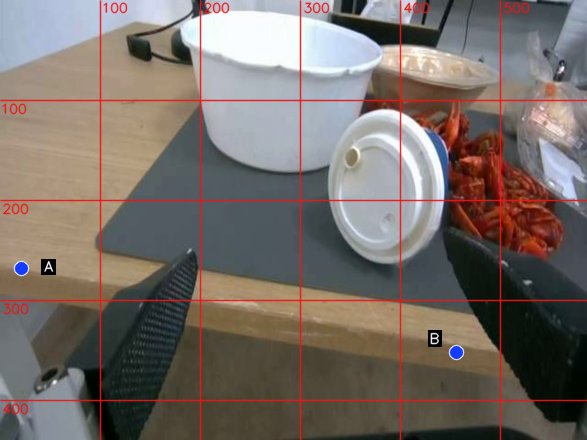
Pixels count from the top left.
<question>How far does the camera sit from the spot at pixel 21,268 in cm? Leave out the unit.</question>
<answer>21.2</answer>
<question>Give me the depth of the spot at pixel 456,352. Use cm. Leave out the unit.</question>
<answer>19.8</answer>
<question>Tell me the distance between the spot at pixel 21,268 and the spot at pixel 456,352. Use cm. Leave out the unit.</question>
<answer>30.5</answer>
